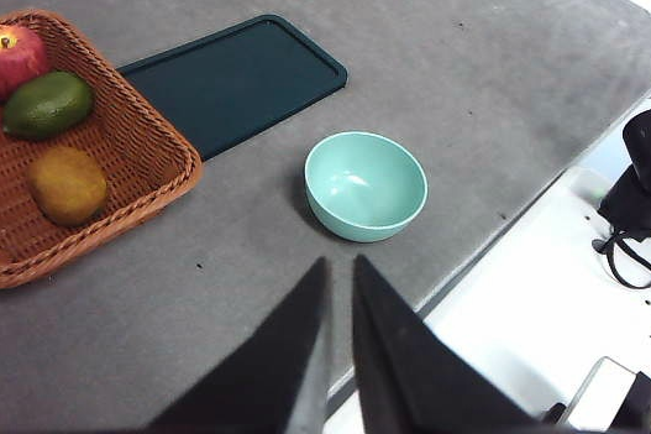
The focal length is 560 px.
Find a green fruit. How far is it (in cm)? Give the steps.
Position in the image: (52, 103)
Endpoints: (32, 79), (59, 132)
Size in the image = sqrt((59 - 32)^2 + (132 - 79)^2) = 59 px
Real size ≈ 5.5 cm
Distance from the camera = focal length * real size / size in the image = 560 * 5.5 / 59 = 52.2 cm
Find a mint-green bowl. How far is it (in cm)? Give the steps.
Position in the image: (365, 181)
Endpoints: (306, 186), (426, 186)
Size in the image = 426 - 306 = 120 px
Real size ≈ 11.9 cm
Distance from the camera = focal length * real size / size in the image = 560 * 11.9 / 120 = 55.5 cm
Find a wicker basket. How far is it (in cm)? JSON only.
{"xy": [0, 241], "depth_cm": 47.1}
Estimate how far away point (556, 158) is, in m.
0.693
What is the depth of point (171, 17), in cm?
73.9
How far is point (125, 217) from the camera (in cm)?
45.0
